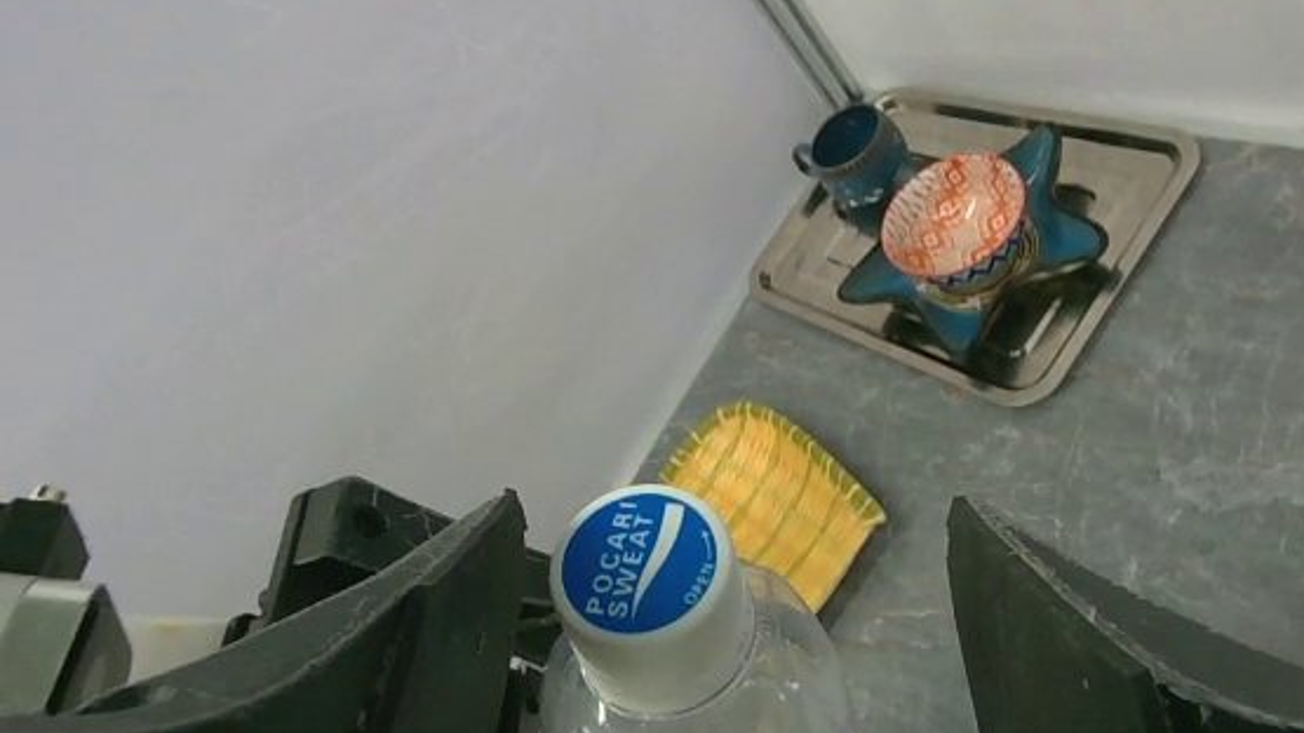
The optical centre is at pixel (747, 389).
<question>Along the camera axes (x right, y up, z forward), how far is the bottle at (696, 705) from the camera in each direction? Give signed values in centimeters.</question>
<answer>[-0.9, -5.5, 16.0]</answer>
